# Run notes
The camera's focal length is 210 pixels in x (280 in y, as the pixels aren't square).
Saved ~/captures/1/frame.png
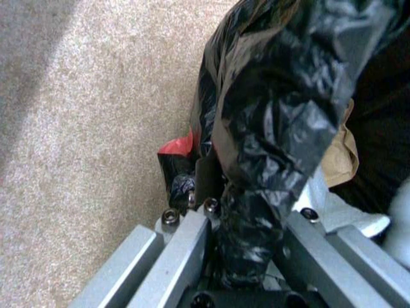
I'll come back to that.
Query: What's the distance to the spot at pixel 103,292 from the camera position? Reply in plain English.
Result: The camera is 0.061 m from the spot at pixel 103,292.
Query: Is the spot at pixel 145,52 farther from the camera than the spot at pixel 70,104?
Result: Yes.
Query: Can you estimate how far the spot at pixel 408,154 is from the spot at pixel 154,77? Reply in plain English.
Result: Straight line: 0.333 m.
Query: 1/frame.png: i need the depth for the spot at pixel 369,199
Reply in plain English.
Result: It's roughly 0.218 m from the lens.
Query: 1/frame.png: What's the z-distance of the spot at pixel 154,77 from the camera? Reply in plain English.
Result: Maybe 0.353 m.
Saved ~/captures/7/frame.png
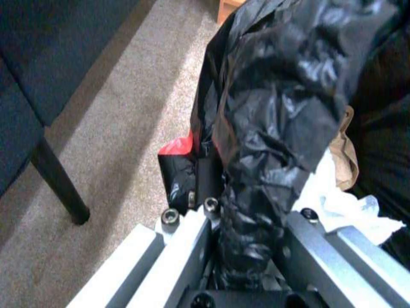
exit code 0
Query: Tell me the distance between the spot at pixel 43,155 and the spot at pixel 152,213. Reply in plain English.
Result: My estimate is 0.195 m.
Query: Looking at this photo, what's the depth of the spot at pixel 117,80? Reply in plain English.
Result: About 0.536 m.
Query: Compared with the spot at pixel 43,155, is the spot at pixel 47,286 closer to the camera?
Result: No.
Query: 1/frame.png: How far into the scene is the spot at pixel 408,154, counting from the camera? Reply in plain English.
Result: 0.189 m or so.
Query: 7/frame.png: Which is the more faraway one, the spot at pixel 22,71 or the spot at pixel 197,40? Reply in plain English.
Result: The spot at pixel 197,40 is further away.
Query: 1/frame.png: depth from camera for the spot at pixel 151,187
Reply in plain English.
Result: 0.311 m, roughly.
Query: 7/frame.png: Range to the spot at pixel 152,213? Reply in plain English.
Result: Around 0.399 m.
